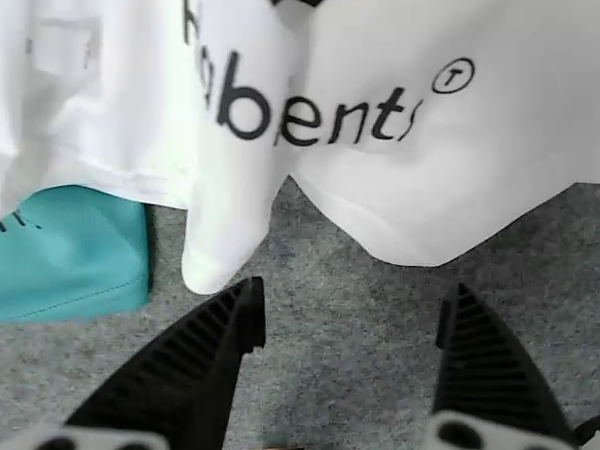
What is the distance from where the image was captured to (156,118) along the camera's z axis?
167 millimetres

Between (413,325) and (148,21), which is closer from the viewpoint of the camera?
(148,21)

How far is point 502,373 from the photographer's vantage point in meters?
0.093

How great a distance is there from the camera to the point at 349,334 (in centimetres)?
23.9

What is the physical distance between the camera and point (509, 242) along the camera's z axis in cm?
21.6

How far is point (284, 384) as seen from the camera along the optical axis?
0.257 m

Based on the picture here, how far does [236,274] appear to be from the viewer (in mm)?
214

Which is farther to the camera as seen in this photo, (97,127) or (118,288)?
(118,288)

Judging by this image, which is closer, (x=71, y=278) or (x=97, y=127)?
(x=97, y=127)

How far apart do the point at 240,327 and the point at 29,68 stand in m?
0.105

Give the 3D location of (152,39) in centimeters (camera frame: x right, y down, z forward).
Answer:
(-4.9, -6.1, 15.2)

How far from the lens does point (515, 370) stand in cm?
9.3

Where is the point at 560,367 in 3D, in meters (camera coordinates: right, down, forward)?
(0.144, 0.079, 0.267)

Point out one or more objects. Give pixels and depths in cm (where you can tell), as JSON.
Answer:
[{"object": "teal shirt", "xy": [49, 257], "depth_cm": 20.1}, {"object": "white shirt", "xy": [397, 99]}]

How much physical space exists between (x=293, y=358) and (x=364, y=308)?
48mm

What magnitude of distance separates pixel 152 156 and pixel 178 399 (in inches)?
4.36

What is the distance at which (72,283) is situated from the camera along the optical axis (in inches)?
8.15

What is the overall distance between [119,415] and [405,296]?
0.166 meters
